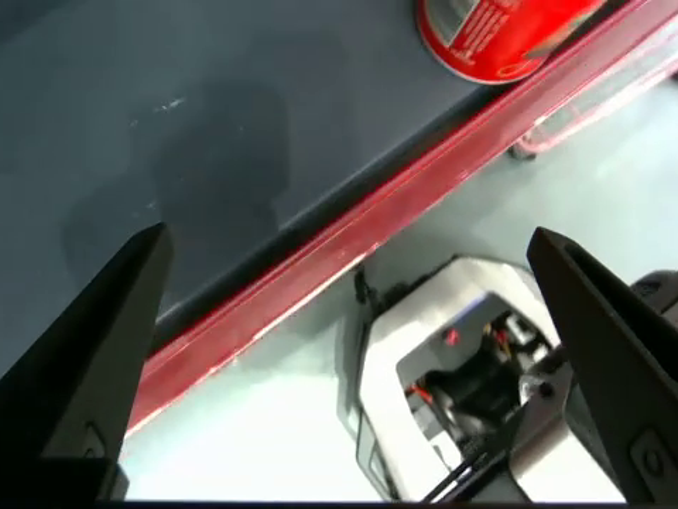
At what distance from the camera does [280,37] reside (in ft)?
0.678

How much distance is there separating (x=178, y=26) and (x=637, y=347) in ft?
0.682

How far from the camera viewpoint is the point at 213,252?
0.631ft

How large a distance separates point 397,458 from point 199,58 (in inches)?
36.95

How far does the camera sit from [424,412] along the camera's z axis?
97.9cm

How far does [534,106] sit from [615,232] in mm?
1231

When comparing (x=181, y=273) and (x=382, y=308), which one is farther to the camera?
(x=382, y=308)

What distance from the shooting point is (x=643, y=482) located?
0.281ft

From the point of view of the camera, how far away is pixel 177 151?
0.196m

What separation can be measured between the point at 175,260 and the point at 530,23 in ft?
0.537

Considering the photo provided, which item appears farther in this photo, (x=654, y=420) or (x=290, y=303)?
(x=290, y=303)

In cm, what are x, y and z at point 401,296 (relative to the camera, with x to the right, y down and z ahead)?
(13.4, 9.1, 99.7)

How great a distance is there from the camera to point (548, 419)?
305mm

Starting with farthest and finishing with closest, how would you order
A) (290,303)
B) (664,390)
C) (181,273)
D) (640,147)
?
(640,147)
(290,303)
(181,273)
(664,390)

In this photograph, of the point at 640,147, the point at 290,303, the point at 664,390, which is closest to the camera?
the point at 664,390

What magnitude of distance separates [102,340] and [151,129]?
0.138 m

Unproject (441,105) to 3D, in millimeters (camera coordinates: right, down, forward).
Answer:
(46, -67, 210)

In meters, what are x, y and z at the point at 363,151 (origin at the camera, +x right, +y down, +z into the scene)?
(0.011, -0.045, 0.204)

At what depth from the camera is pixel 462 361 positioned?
999 millimetres

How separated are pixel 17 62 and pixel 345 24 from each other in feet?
0.473

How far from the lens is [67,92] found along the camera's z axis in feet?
0.637

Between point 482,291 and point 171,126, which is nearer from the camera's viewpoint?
point 171,126

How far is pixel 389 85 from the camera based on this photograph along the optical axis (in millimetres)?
209
